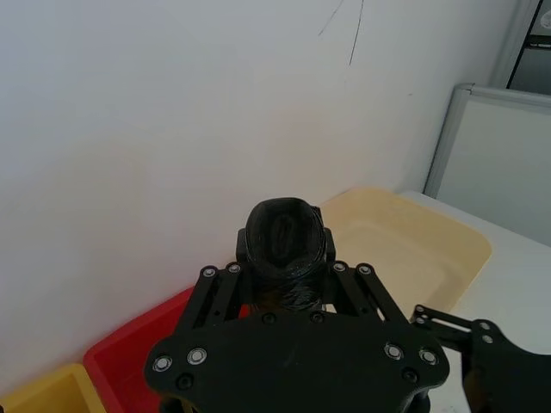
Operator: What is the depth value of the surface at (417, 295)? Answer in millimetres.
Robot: 543 mm.
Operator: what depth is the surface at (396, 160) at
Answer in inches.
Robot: I'd estimate 30.2 in.
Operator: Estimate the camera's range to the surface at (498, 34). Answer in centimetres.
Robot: The depth is 91.2 cm.
